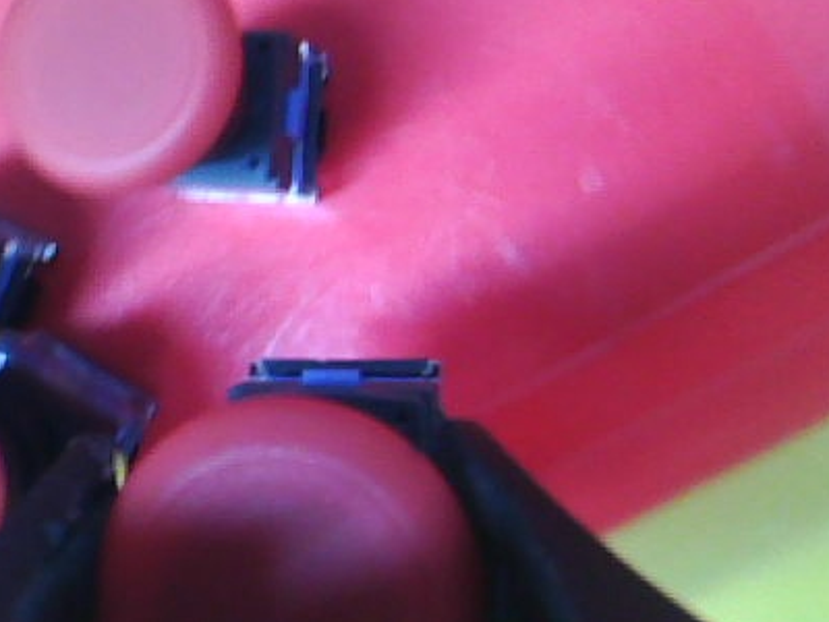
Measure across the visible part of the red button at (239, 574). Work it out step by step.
True size ~ 3.3 cm
Edges: (102, 574), (481, 574)
Apparent size = 481 - 102 = 379 px
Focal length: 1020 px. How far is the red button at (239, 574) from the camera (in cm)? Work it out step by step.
Depth = focal length * true size / apparent size = 1020 * 3.3 / 379 = 8.9 cm
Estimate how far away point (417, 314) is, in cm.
21.2
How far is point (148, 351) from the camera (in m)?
0.226
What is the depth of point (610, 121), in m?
0.205
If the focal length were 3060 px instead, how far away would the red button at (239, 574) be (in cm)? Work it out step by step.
Depth = focal length * true size / apparent size = 3060 * 3.3 / 379 = 26.6 cm
